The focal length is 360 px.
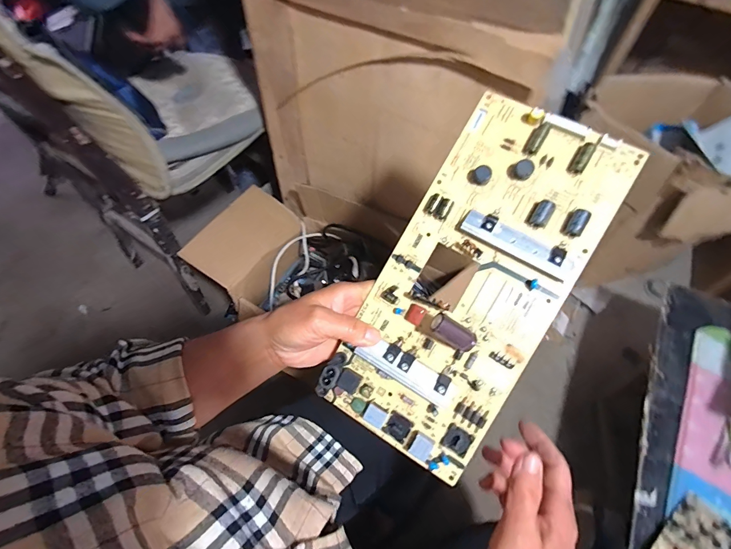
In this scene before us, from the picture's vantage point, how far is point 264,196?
83.3 cm

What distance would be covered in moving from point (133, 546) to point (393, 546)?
66.1cm

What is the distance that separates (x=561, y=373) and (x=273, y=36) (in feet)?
3.23

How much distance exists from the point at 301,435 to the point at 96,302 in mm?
984

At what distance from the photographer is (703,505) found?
542 mm

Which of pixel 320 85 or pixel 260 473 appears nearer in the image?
pixel 260 473

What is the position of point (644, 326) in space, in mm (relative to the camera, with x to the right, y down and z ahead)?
(811, 152, 1048)

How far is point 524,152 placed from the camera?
0.31 meters

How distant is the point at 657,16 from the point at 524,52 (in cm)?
116.7

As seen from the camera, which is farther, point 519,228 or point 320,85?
point 320,85

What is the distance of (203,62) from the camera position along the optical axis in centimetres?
89.4

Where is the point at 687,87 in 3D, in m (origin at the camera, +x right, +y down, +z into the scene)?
(0.827, -0.481, 0.924)

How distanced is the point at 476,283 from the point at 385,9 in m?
0.38

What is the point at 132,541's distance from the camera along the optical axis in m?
0.19

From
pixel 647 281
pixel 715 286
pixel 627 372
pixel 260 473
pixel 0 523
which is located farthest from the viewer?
pixel 647 281

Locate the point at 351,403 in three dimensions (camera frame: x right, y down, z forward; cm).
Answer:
(-1.3, 11.8, 32.7)

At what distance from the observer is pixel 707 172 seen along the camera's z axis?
2.385 feet

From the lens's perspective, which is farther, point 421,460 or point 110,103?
point 110,103

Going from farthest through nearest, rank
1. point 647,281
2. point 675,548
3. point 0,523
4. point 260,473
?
point 647,281 → point 675,548 → point 260,473 → point 0,523

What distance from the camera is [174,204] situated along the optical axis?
1.25 m

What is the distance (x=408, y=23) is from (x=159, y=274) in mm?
997

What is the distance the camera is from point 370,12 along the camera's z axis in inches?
18.52

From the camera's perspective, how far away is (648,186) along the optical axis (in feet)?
2.74
